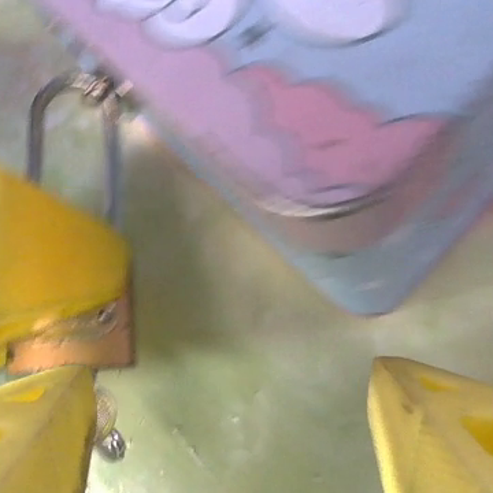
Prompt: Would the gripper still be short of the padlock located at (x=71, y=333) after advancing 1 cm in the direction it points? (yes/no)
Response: yes

